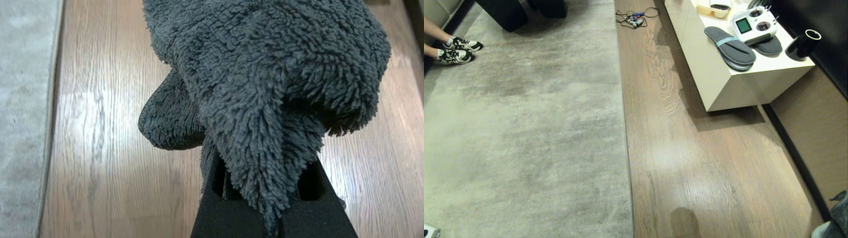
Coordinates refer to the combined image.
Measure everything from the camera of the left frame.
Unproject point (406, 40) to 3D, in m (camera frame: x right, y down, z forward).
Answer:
(0.510, -0.208, 0.782)

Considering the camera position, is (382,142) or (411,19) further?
(411,19)

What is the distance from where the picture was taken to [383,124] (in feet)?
2.341

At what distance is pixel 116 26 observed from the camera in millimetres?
817

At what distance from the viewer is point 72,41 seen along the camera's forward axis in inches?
31.89

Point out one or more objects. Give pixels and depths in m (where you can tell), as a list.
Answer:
- cloth [261, 49]
- floor [114, 131]: 0.736 m

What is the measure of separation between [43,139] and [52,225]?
18.9 centimetres

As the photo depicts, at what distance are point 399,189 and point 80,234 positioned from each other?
27.38 inches

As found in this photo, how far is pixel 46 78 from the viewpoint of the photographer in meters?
0.773

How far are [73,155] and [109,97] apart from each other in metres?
0.153

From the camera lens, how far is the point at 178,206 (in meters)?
0.679

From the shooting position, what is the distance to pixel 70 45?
80.8cm

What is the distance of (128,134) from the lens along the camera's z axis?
73.2 cm

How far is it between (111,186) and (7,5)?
0.560 metres

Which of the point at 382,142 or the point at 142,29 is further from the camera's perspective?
the point at 142,29

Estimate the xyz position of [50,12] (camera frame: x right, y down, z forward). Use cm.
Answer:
(-41.7, -27.7, 82.9)

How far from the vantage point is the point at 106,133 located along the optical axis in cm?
73.6
